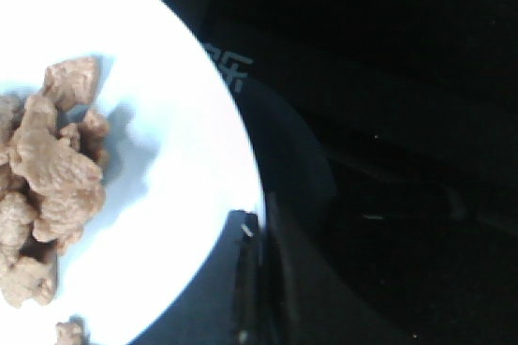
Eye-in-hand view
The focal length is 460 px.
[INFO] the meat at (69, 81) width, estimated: 13 millimetres
